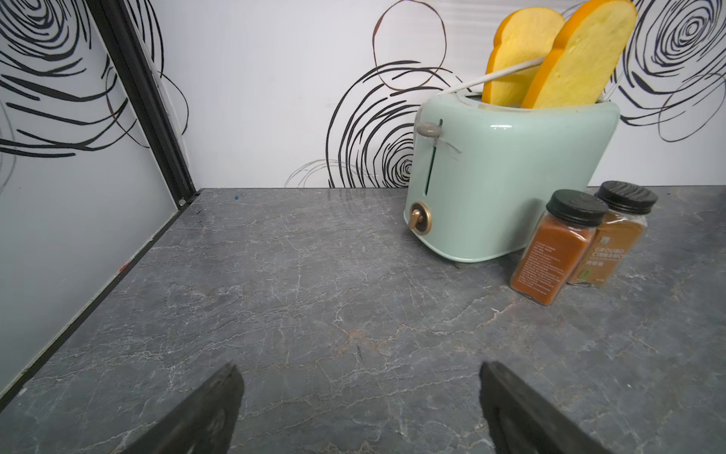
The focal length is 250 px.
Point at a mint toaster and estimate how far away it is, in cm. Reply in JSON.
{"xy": [495, 156], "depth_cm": 22.7}
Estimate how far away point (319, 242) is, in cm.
33.9
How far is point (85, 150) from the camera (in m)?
0.313
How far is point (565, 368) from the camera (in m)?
0.214
